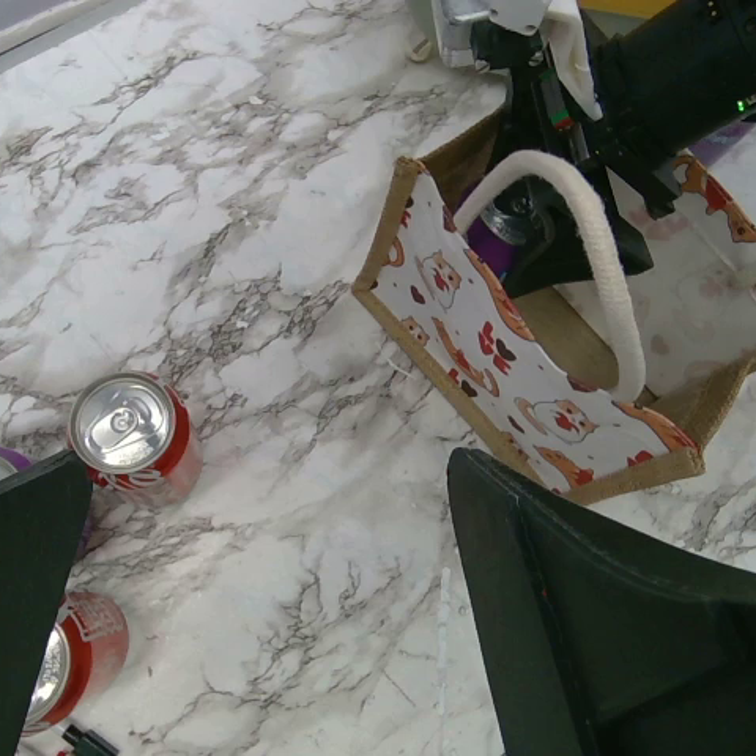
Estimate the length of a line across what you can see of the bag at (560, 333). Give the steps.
Actual size ≈ 20.9 cm
Edges: (388, 196), (703, 447)
Size in pixels = √((703 − 388)² + (447 − 196)²) = 403 px
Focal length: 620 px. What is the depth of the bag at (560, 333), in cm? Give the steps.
Distance from the camera = focal length × actual size / size in pixels = 620 × 20.9 / 403 = 32.2 cm
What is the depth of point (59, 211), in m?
0.48
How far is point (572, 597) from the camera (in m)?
0.09
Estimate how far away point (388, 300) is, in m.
0.44
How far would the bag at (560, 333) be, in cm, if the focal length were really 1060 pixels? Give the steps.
Distance from the camera = focal length × actual size / size in pixels = 1060 × 20.9 / 403 = 55.0 cm
